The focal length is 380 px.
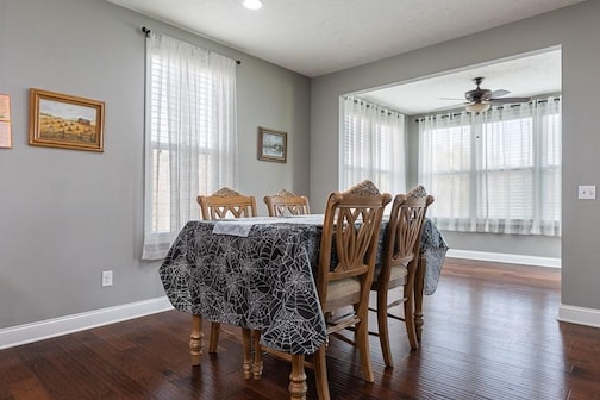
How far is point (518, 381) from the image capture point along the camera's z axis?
2069 millimetres

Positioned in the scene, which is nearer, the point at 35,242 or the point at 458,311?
the point at 35,242

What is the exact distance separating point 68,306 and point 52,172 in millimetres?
1035

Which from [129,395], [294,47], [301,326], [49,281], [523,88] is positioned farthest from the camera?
[523,88]

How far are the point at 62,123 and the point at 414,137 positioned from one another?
5850 millimetres

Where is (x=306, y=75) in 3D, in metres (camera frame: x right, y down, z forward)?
(0.09, -1.70, 5.10)

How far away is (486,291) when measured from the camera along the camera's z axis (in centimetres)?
414

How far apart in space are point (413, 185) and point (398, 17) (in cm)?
423

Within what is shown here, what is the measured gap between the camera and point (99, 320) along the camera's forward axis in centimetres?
309

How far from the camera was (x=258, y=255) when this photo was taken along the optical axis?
6.01 ft

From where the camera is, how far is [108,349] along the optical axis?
2.58 meters

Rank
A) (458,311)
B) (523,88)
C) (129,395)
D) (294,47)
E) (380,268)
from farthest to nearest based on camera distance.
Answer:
(523,88), (294,47), (458,311), (380,268), (129,395)

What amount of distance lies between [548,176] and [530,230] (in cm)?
85

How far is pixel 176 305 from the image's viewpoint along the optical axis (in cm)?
221

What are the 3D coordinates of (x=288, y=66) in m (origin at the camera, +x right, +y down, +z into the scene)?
(-0.14, -1.70, 4.72)

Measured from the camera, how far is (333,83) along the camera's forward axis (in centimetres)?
497

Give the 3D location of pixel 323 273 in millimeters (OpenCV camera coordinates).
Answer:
(109, 342, 1789)

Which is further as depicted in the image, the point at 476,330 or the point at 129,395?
the point at 476,330

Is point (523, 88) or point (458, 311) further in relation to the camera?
point (523, 88)

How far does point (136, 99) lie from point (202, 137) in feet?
2.36

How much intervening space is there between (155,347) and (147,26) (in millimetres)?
2717

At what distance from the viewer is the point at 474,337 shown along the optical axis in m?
2.75

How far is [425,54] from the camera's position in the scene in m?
4.09
